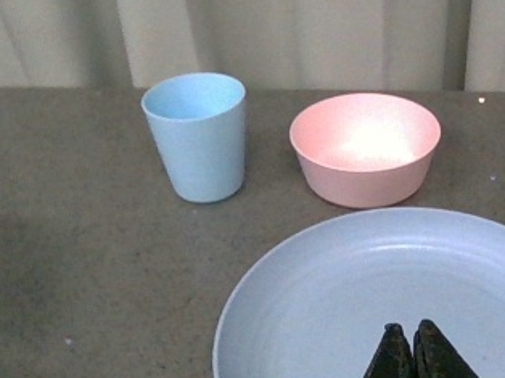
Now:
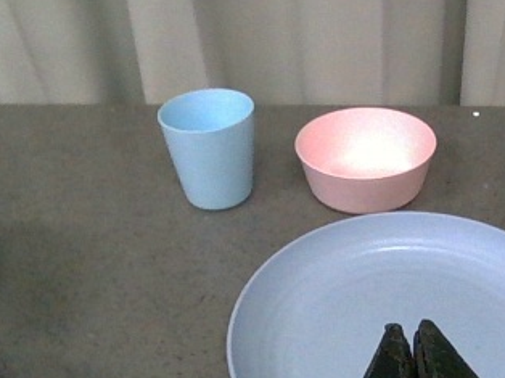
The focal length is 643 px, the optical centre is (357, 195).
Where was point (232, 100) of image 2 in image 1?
[222, 86]
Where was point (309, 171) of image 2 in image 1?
[305, 162]
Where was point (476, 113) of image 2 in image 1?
[482, 99]
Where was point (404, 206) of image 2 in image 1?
[405, 200]
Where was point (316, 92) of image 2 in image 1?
[313, 76]
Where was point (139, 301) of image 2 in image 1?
[120, 303]
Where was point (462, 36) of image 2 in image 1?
[467, 17]
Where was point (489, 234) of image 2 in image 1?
[497, 232]
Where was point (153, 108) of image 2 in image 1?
[139, 93]
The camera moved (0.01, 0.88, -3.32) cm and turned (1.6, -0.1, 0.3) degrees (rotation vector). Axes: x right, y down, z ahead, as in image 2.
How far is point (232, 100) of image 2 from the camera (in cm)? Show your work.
In image 1: (222, 86)
Lens distortion: small
Corrected for the turn = (222, 86) rotated by (-1.6, 0.1, -0.3) degrees = (223, 105)
Disparity in x = 223 - 232 = -9 px, too small to triangulate
Depth by eye ≈ 54.4 cm
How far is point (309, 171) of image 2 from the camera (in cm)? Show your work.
In image 1: (305, 162)
Lens distortion: small
Corrected for the turn = (305, 162) rotated by (-1.6, 0.1, -0.3) degrees = (306, 180)
Disparity in y = 180 - 171 = 9 px, too small to triangulate
Depth by eye ≈ 51.9 cm
